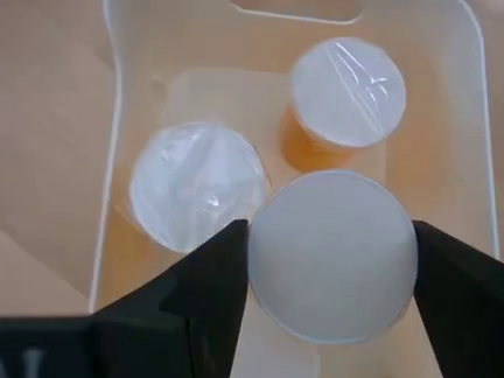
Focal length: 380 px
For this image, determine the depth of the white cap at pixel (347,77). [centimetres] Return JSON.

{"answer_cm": 15}

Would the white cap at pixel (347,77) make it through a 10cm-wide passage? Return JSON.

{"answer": true}

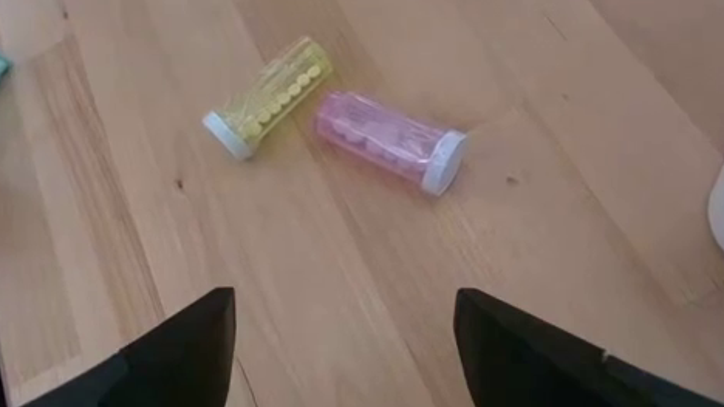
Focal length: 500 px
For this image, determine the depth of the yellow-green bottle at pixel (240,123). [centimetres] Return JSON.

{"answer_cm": 23}

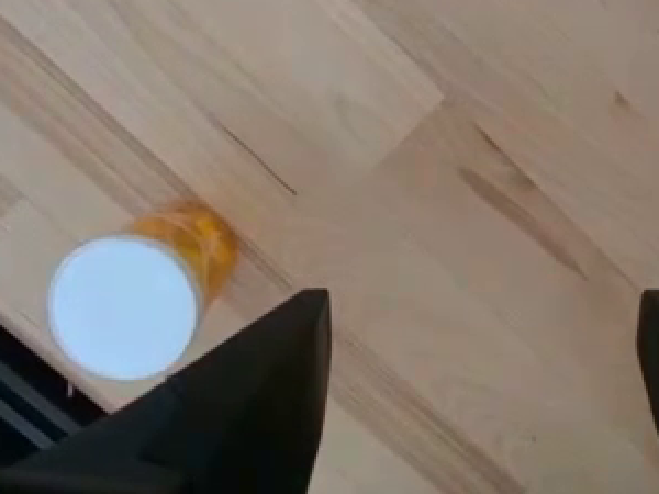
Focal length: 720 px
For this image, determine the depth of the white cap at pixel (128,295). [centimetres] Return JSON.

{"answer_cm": 21}

